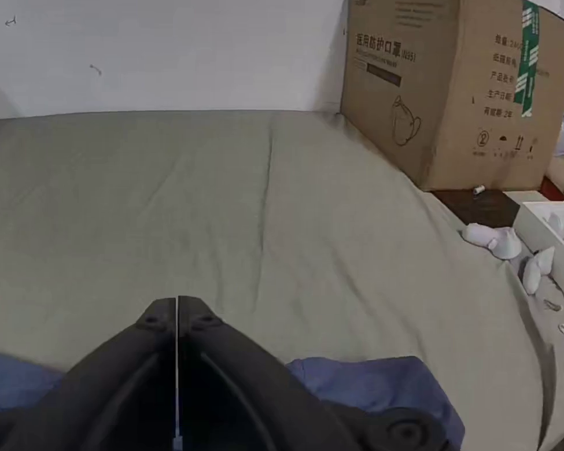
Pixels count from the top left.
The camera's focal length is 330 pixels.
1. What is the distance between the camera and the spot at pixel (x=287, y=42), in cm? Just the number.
106.2
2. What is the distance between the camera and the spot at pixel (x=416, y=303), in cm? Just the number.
47.8
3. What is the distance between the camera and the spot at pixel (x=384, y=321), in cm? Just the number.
44.4
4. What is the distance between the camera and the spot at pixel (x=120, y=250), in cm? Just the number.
47.3
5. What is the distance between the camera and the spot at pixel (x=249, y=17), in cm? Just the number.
97.7
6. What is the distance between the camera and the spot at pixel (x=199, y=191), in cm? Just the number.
65.1
